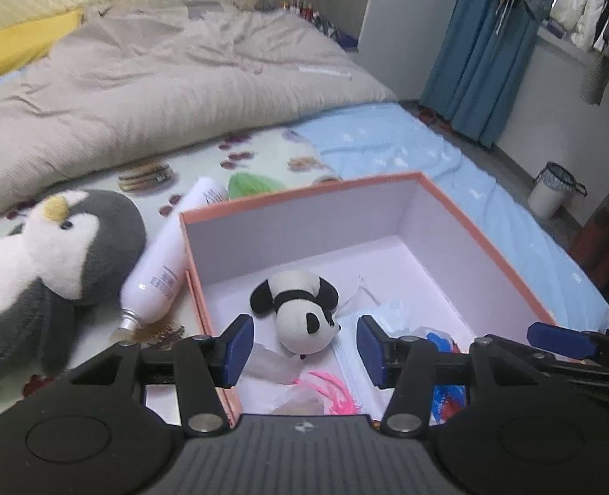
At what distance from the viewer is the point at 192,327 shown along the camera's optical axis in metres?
0.359

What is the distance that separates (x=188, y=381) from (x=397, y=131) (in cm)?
77.8

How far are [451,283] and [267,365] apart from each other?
25.4 centimetres

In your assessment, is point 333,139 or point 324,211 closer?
point 324,211

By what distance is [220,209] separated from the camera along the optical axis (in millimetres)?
325

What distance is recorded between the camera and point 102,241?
0.302m

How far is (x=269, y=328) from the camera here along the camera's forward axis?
36.8 centimetres

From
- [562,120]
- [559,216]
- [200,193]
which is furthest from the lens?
[559,216]

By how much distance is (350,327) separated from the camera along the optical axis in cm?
37.1

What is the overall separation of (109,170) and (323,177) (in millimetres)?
372

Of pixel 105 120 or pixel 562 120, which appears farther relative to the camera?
pixel 562 120

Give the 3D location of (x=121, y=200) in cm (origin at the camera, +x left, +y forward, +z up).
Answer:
(20.9, 34.3, 5.4)

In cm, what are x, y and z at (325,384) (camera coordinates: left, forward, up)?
(-2.2, 32.9, -14.2)

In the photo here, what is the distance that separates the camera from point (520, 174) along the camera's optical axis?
187.5cm

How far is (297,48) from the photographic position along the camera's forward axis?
3.064 ft

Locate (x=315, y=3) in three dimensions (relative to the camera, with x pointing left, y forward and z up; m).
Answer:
(-0.069, 1.673, 1.494)

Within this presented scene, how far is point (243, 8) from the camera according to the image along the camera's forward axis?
4.848 ft

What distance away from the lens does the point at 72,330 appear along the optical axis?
0.299 meters

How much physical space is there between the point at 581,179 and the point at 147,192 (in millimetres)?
2214

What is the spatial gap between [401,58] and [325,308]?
6.549 feet

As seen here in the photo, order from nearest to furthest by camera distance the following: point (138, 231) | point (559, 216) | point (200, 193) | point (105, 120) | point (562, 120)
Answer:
point (138, 231) < point (200, 193) < point (105, 120) < point (562, 120) < point (559, 216)

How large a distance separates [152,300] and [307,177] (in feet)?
1.088

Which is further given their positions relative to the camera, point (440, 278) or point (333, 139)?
point (333, 139)
